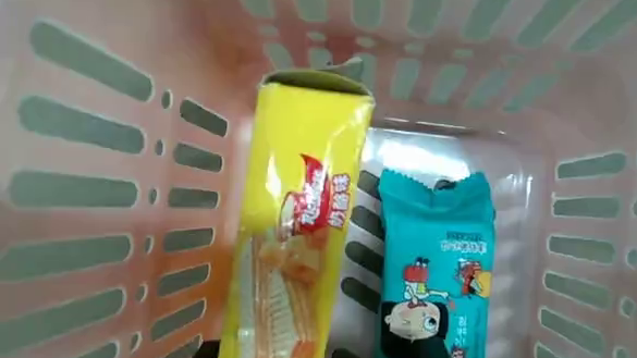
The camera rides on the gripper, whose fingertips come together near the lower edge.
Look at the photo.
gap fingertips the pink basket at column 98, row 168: 10 centimeters
